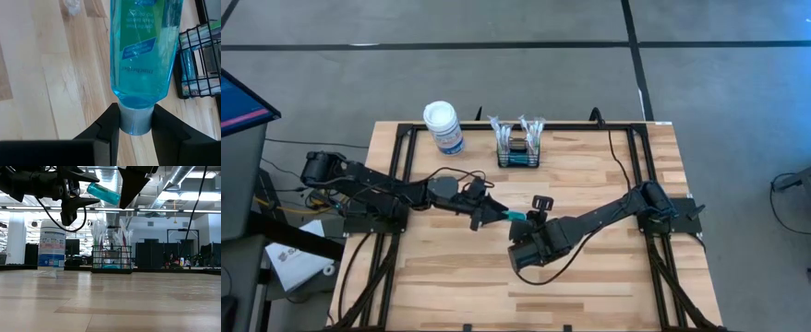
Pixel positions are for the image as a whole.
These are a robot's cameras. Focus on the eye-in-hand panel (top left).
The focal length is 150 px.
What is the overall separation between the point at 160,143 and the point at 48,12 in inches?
9.82

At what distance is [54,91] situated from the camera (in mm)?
235

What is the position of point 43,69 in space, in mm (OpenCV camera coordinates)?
(-99, -21, 231)

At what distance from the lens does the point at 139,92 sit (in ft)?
0.25

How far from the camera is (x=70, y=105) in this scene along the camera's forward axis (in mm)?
243

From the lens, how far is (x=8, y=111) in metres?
0.21

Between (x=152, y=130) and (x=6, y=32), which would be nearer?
(x=152, y=130)

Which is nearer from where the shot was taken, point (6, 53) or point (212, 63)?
point (6, 53)

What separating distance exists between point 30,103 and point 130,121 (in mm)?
182

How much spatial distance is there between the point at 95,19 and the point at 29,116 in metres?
0.19

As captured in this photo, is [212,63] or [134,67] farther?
[212,63]

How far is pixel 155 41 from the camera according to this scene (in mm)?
68

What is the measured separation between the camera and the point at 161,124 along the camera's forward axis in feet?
0.25

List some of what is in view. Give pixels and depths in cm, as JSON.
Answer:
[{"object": "translucent blue plastic bottle", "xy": [145, 46], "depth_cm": 6.9}]

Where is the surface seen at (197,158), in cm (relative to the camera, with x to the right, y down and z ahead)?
(2.9, 2.5, 4.7)

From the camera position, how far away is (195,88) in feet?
1.06

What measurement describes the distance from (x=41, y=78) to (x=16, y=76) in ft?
0.10

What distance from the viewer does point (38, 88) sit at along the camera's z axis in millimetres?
225
